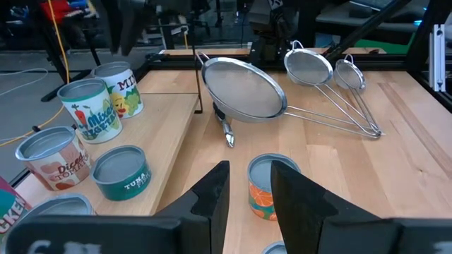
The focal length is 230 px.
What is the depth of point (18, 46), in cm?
333.5
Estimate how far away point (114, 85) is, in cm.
37.3
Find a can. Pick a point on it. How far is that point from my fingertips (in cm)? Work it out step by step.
Where the fingertips would meet: pixel (249, 169), depth ≈ 11.0 cm
Can: pixel (83, 95), depth ≈ 32.6 cm
Forward = object depth − fingertip depth = 32.6 − 11.0 = 21.6 cm
Right of the fingertips ≈ -21.8 cm
Down from the fingertips ≈ -6.8 cm
Total distance = √(forward² + right² + down²) = √(21.6² + (-21.8)² + (-6.8)²) = 31.4 cm
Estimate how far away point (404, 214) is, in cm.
28.4
